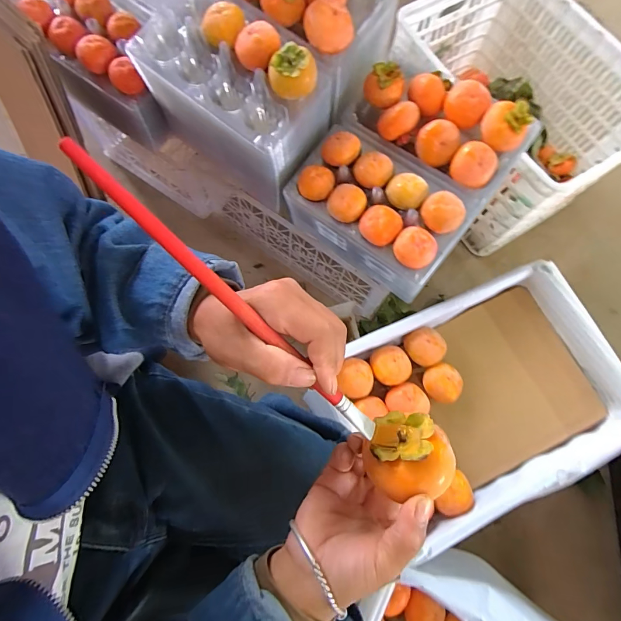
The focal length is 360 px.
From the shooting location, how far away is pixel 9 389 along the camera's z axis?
6.96 inches

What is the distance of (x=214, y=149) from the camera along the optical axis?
2.036 feet

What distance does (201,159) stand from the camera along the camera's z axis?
0.693 metres

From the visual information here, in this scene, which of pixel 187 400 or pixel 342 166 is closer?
pixel 187 400

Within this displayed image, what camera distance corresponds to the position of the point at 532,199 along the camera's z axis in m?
0.638

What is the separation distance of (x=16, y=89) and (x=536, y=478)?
121.8 centimetres

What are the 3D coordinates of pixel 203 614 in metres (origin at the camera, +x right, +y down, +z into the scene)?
(-0.077, 0.219, 0.261)

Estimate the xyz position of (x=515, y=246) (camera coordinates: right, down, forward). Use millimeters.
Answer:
(487, -154, 863)

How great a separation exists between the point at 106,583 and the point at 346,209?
0.496 meters

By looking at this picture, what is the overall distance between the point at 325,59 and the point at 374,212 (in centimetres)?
21.5

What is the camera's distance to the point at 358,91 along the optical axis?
0.563 meters

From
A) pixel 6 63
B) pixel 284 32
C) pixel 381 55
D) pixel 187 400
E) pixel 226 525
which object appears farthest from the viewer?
pixel 6 63

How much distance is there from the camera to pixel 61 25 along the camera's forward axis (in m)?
0.560

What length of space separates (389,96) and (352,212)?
0.598 feet

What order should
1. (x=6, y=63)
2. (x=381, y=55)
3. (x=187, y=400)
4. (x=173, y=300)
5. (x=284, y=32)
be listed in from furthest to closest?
(x=6, y=63), (x=381, y=55), (x=284, y=32), (x=187, y=400), (x=173, y=300)

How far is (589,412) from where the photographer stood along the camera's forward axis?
1.868 ft

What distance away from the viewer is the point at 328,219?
1.811 feet

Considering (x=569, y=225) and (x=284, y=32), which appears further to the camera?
(x=569, y=225)

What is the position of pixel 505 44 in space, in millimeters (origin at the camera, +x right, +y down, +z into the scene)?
(454, -618, 842)

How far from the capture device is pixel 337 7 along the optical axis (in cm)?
47.5

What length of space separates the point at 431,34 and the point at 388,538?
3.076 feet

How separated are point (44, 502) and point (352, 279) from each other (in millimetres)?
569

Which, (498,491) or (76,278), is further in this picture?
(498,491)
